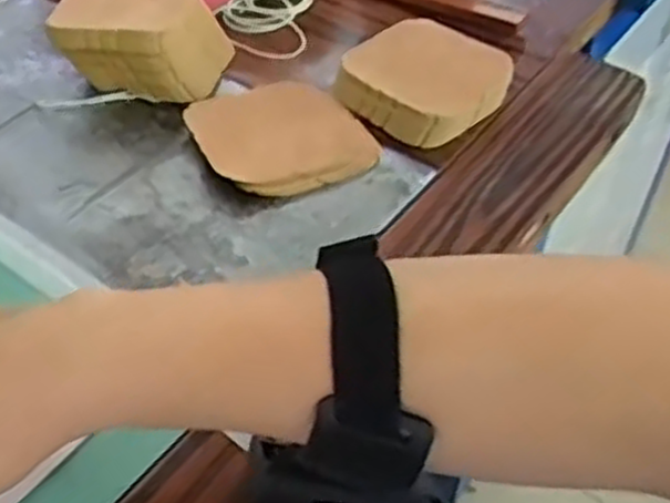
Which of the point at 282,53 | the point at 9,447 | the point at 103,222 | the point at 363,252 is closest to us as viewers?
the point at 9,447

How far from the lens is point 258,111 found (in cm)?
50.8

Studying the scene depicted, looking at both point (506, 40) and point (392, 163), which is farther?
point (506, 40)

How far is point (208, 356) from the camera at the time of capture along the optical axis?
0.943 ft

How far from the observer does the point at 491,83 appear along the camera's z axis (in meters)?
0.52

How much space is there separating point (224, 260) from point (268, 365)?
6.23 inches

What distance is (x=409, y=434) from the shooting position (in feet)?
0.94

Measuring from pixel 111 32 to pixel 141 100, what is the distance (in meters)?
0.06

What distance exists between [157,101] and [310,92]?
0.306 ft

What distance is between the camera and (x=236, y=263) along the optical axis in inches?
17.11

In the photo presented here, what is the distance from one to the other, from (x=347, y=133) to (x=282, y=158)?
0.142 feet

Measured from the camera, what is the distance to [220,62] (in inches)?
21.23

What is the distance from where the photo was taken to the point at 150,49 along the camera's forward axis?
1.576 ft

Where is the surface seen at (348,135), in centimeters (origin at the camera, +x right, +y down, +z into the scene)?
(0.6, -6.6, 50.1)

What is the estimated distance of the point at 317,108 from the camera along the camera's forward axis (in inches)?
20.46

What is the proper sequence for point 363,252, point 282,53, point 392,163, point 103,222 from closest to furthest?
point 363,252 → point 103,222 → point 392,163 → point 282,53

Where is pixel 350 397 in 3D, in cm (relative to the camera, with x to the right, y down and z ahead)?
(0.3, 4.5, 28.2)

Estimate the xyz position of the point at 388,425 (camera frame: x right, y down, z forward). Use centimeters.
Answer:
(1.5, 5.4, 28.5)

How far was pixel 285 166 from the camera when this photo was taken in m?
0.48

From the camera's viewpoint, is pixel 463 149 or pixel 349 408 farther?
pixel 463 149

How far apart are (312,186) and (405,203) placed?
0.05 metres

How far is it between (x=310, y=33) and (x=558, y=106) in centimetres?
16.1

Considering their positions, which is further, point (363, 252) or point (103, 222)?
point (103, 222)
